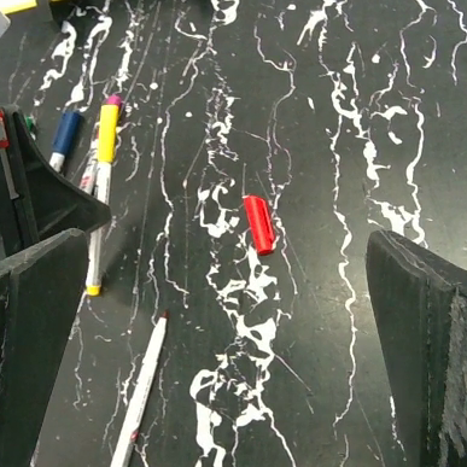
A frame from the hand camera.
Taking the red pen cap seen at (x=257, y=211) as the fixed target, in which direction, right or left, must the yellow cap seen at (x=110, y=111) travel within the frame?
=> Right
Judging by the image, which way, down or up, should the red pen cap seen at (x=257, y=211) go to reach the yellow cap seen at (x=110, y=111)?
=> Up
